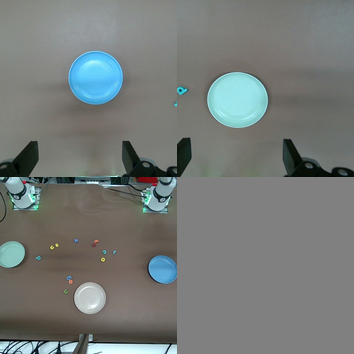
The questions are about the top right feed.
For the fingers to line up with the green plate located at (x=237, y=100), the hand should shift two centimetres left.
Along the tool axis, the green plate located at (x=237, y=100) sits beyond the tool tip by thirty-seven centimetres.
